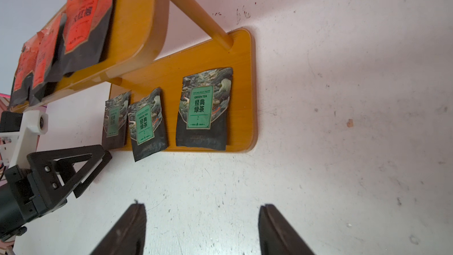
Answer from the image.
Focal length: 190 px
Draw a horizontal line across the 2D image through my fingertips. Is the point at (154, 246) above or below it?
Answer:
below
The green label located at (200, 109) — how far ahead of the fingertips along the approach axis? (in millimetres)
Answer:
144 mm
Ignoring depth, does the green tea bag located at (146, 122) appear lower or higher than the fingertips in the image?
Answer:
higher
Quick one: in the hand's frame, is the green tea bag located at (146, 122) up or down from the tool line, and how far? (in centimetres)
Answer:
down 5.9 cm
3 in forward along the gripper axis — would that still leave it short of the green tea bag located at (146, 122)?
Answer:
yep
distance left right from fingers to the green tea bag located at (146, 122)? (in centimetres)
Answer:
left 8.8 cm
